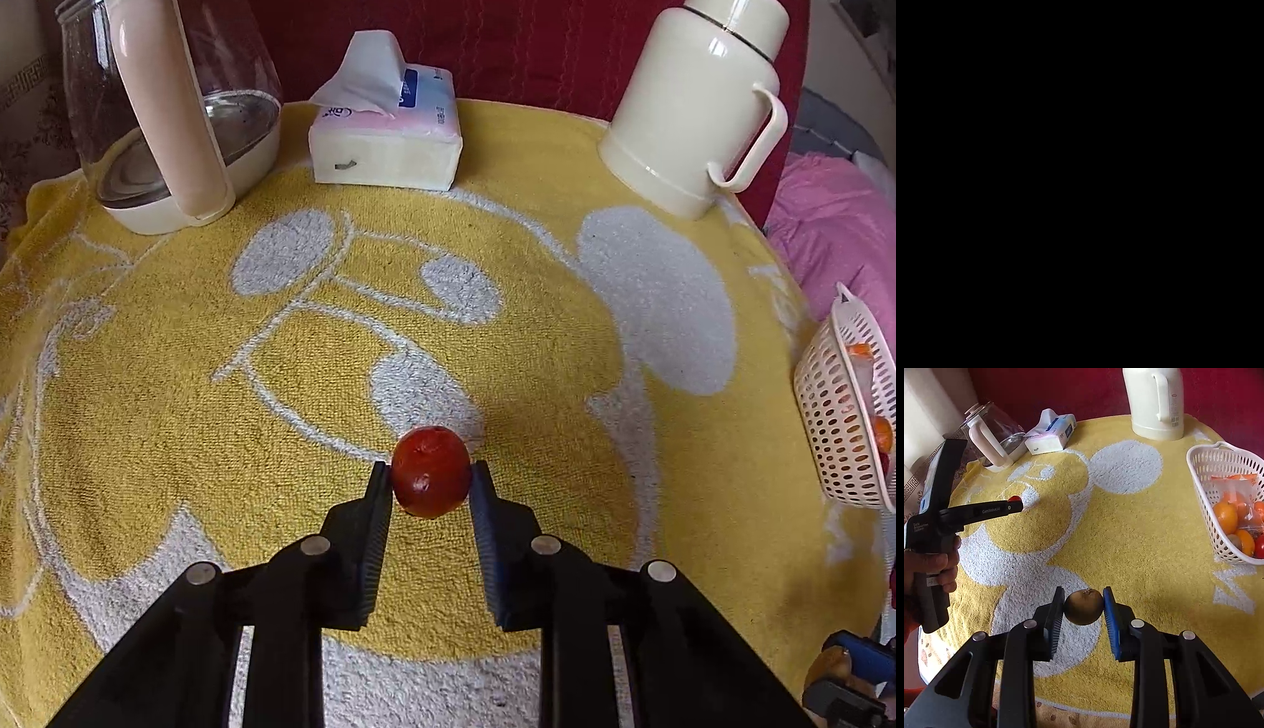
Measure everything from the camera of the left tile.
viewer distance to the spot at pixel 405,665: 11.0 centimetres.
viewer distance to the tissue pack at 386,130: 19.3 centimetres.
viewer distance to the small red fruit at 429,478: 11.0 centimetres.
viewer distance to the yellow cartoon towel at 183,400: 14.2 centimetres.
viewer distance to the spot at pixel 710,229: 28.4 centimetres.
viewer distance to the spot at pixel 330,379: 15.9 centimetres.
